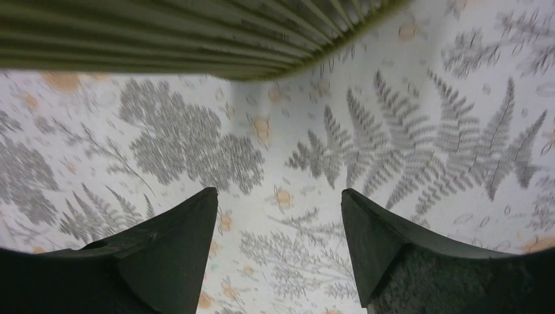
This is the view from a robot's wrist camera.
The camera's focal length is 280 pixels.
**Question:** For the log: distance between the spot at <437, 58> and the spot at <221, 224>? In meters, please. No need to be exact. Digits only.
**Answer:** 0.21

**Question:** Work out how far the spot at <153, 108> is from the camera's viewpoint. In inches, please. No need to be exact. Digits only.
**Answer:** 9

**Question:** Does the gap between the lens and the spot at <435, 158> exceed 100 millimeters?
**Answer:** Yes

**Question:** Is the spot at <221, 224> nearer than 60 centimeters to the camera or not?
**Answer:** Yes

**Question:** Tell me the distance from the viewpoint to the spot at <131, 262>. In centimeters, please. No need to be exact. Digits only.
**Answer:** 7

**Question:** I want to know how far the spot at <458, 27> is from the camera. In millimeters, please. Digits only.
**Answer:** 154

